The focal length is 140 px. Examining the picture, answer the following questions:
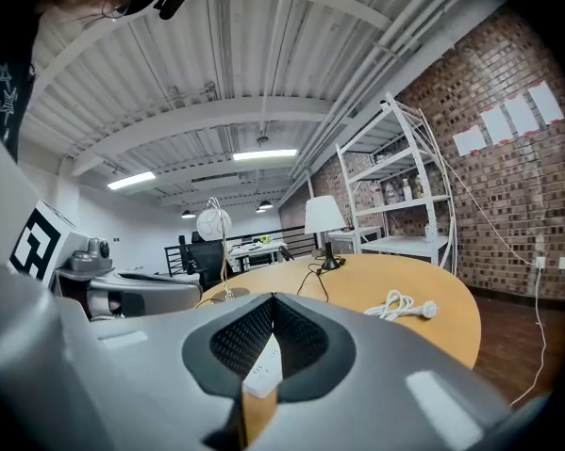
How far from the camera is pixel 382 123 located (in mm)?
998

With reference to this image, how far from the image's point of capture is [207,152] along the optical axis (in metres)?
2.56

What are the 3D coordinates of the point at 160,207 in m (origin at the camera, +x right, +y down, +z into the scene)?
(-4.340, -0.641, 4.091)

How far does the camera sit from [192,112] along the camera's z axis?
4.429ft

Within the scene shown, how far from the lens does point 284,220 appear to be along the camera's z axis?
5.76 m

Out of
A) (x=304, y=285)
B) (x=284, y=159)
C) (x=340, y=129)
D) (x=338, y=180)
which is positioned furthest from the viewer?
(x=284, y=159)

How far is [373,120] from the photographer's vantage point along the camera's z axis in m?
1.00

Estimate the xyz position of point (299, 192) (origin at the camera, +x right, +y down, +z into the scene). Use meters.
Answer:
(0.572, -1.108, 4.671)

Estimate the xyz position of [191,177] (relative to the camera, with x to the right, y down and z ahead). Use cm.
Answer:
(-218.4, -115.7, 293.5)

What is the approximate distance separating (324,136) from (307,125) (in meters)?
0.42

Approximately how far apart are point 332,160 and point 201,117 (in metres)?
2.39

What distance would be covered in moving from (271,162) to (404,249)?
3.06 metres

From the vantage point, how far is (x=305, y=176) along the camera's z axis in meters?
3.88

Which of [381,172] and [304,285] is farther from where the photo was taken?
[381,172]

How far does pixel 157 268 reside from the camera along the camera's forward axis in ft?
11.24

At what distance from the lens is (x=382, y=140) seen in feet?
4.37

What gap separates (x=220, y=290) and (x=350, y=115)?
2677 millimetres

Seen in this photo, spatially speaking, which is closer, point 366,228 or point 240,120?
point 240,120

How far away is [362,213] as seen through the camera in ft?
4.74

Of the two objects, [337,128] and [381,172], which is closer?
[381,172]

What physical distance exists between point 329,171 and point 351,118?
1165 mm

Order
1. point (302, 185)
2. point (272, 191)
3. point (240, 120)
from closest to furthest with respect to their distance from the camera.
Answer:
point (240, 120), point (302, 185), point (272, 191)

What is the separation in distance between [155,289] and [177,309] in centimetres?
2.8
